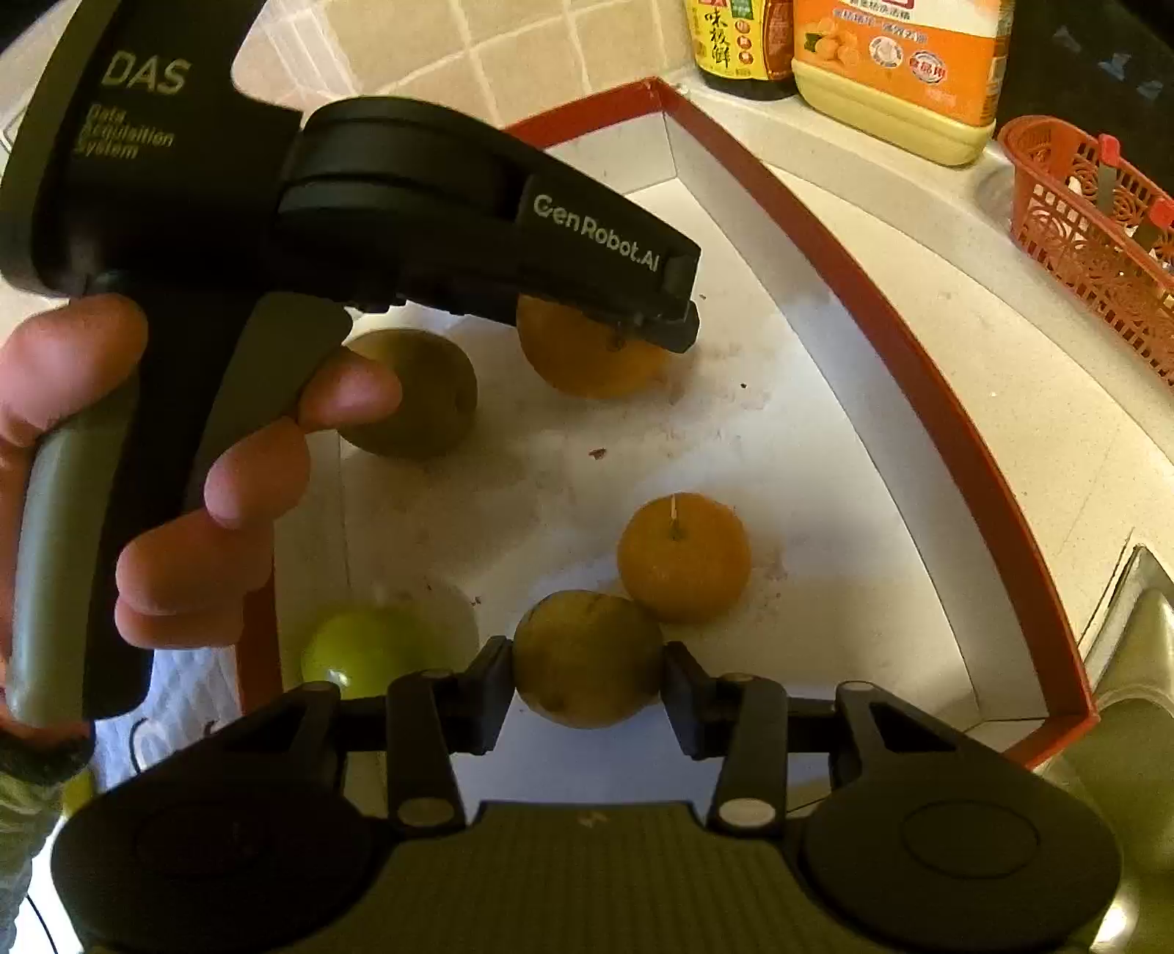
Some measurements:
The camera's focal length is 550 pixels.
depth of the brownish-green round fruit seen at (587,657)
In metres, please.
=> I'd say 0.119 metres.
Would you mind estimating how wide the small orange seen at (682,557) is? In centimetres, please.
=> That'd be about 4.3 centimetres.
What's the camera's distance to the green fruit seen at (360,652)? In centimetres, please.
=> Looks like 15.8 centimetres.
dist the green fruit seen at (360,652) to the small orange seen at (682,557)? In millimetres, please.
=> About 105 millimetres.
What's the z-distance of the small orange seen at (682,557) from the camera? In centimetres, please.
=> The depth is 16.3 centimetres.
